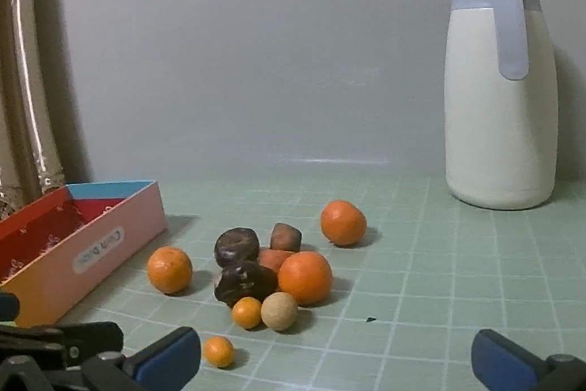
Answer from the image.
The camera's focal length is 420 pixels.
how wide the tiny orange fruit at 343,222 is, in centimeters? I'd put it at 4 cm.
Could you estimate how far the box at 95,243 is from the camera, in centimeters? It's roughly 34 cm from the lens.
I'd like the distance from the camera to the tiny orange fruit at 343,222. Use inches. Around 14 in.
